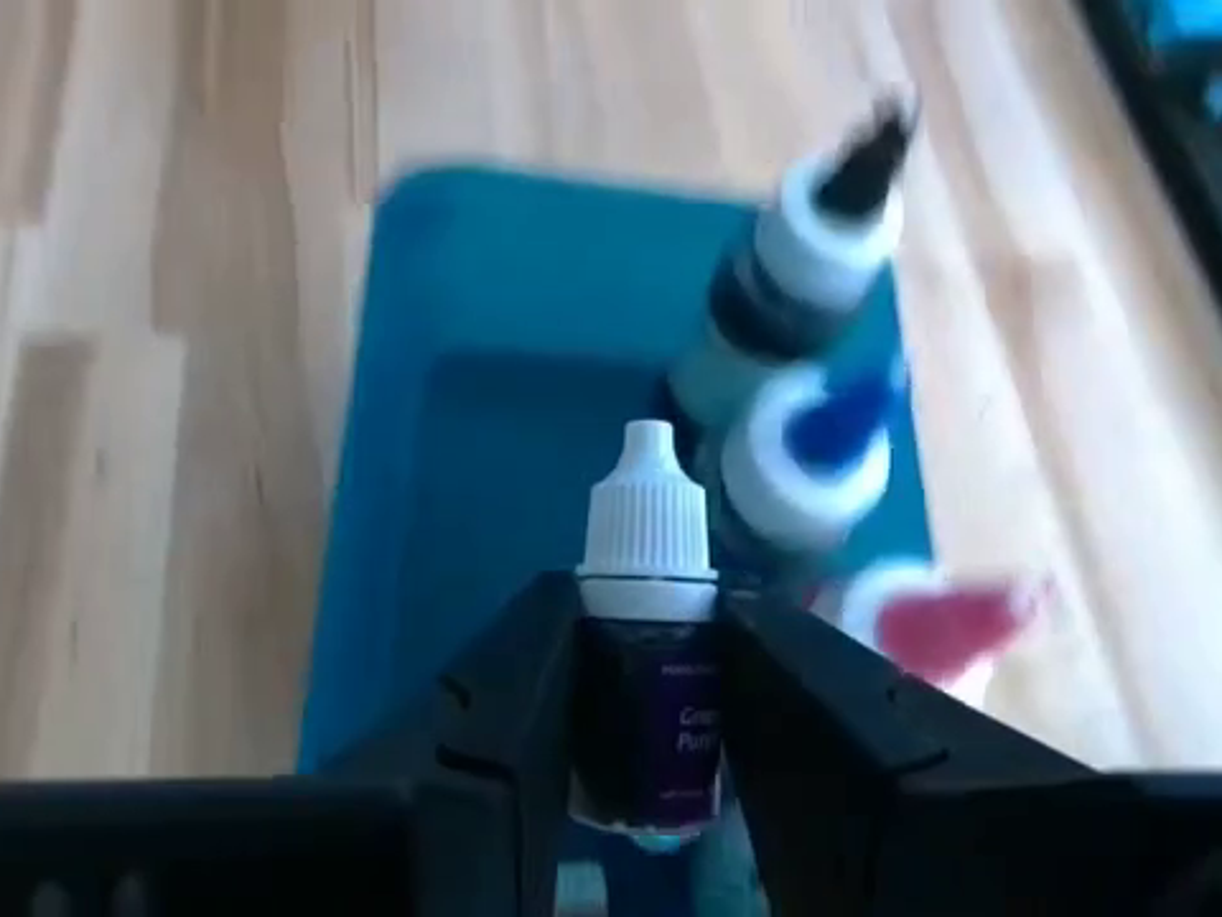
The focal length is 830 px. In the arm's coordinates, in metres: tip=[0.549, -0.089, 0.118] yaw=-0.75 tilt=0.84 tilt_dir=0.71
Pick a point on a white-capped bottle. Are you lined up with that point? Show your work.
White-capped bottle: at (647, 640)
Spot straight below the gripper: (653, 601)
Gap right in the image ~ -0.005 m
Gap up in the image ~ -0.010 m
Image right, in the arm's axes = (cos(yaw), sin(yaw)) = (cos(-0.75), sin(-0.75)) = (0.732, -0.682)
Image up, in the arm's axes = (-sin(yaw), cos(yaw)) = (0.682, 0.732)
Move = gap right * image right + gap up * image up = -0.005 * (0.732, -0.682) + (-0.010) * (0.682, 0.732) = (-0.010, -0.004) m
Target = tip + move = (0.549, -0.089) + (-0.010, -0.004) = (0.539, -0.093) m
Length of the move = sqrt((-0.010)**2 + (-0.004)**2) = 0.011 m
Lined up (within 0.02 m)? 0.011 < 0.02, so yes
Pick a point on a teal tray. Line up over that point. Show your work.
Teal tray: at (484, 434)
Spot straight below the gripper: (653, 601)
Gap right in the image ~ -0.023 m
Gap up in the image ~ 0.082 m
Image right, in the arm's axes = (cos(yaw), sin(yaw)) = (cos(-0.75), sin(-0.75)) = (0.732, -0.682)
Image up, in the arm's axes = (-sin(yaw), cos(yaw)) = (0.682, 0.732)
Move = gap right * image right + gap up * image up = -0.023 * (0.732, -0.682) + 0.082 * (0.682, 0.732) = (0.039, 0.076) m
Target = tip + move = (0.549, -0.089) + (0.039, 0.076) = (0.588, -0.013) m
Length of the move = sqrt(0.039**2 + 0.076**2) = 0.085 m
Already lined up (within 0.02 m)? 0.085 >= 0.02, so no
